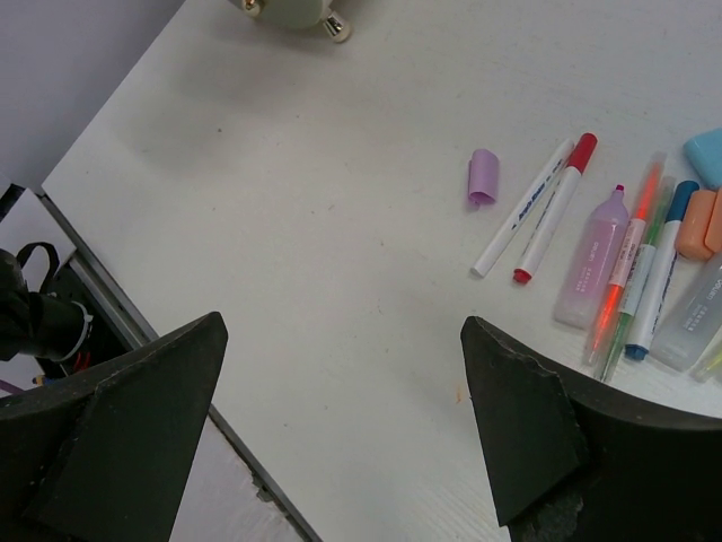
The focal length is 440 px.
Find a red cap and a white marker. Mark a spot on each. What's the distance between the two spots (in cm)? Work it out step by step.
Red cap: pixel (580, 157), depth ≈ 32.0 cm
White marker: pixel (557, 160), depth ≈ 32.7 cm
Gap in the image plane ≈ 1.4 cm
Depth gap = 32.7 - 32.0 = 0.7 cm
Total distance = sqrt(gap in the image plane^2 + depth gap^2) = sqrt(1.4^2 + 0.7^2) = 1.6 cm
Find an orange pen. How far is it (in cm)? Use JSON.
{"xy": [602, 330], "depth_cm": 28.0}
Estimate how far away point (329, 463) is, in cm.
32.8
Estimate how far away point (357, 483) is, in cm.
31.5
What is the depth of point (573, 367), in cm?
28.4
